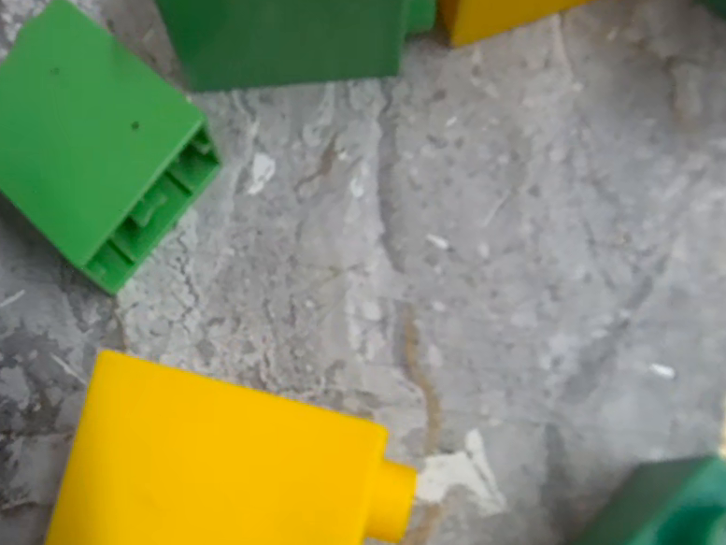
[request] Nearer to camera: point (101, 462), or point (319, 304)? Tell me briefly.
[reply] Point (101, 462) is closest.
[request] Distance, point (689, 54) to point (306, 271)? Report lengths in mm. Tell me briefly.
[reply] Looks like 67 mm.
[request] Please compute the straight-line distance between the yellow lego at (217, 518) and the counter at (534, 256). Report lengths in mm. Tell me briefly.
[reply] Estimated: 68 mm.
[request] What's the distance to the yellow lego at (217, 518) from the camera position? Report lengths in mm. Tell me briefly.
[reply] The yellow lego at (217, 518) sits about 71 mm away.
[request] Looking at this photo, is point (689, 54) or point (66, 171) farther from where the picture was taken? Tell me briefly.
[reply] That would be point (689, 54).
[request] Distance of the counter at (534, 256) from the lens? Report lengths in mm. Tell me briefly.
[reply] 114 mm from the camera.
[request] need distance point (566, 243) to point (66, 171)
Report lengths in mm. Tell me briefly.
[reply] approx 82 mm
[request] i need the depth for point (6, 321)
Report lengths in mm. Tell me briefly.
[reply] Estimated at 110 mm.
